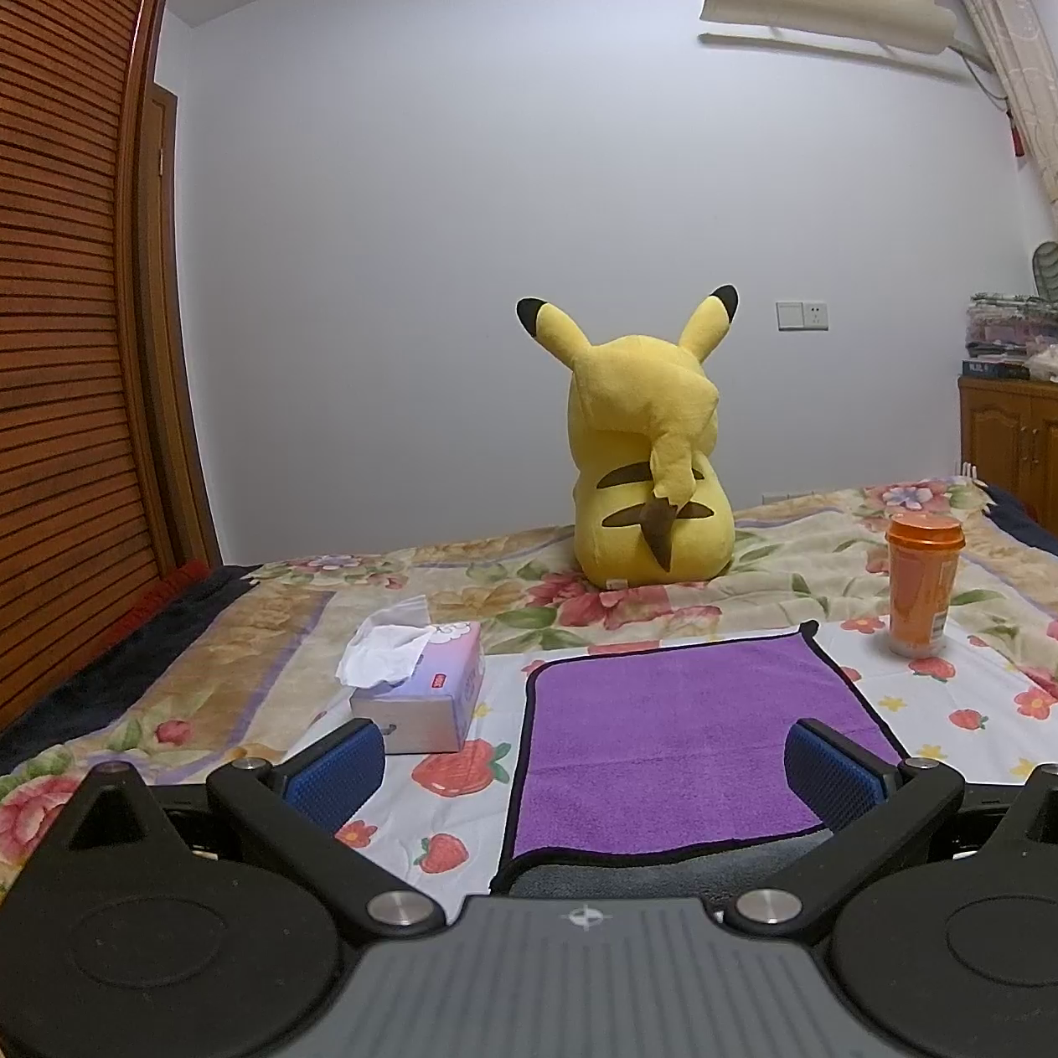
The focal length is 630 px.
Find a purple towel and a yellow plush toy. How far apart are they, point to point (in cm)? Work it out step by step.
Purple towel: pixel (646, 750), depth ≈ 47.4 cm
Yellow plush toy: pixel (650, 504), depth ≈ 82.3 cm
Difference across the image ≈ 23.6 cm
Depth difference = 82.3 - 47.4 = 34.9 cm
Straight-line distance = sqrt(difference across the image^2 + depth difference^2) = sqrt(23.6^2 + 34.9^2) = 42.1 cm
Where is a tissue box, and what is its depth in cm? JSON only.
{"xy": [422, 712], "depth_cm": 48.7}
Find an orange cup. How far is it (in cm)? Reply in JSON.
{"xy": [925, 546], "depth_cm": 52.3}
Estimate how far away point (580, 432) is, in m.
0.900
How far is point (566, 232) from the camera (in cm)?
164.3
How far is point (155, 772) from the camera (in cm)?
45.3
